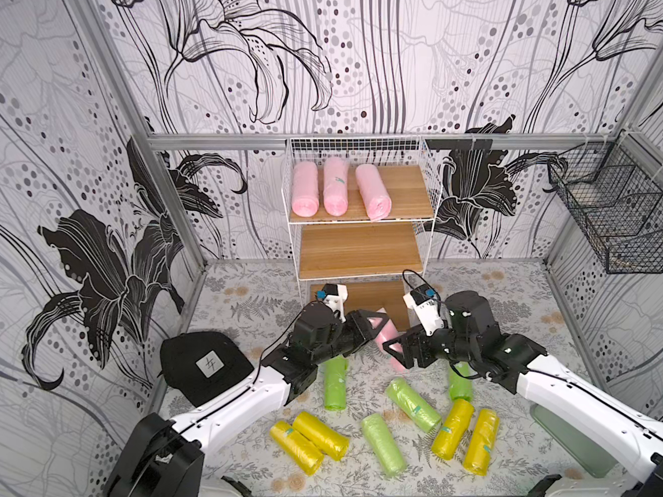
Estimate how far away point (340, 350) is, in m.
0.698
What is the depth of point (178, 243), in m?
1.161
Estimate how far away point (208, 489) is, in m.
0.556
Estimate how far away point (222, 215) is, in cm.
113.0
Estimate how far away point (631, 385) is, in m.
0.918
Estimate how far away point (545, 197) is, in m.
1.098
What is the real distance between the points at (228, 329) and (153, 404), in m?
0.271
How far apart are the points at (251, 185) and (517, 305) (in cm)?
87.0
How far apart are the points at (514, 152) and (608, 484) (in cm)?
79.9
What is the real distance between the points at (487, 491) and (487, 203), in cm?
77.5
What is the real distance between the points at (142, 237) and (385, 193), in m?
0.654
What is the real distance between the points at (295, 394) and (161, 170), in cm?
74.8
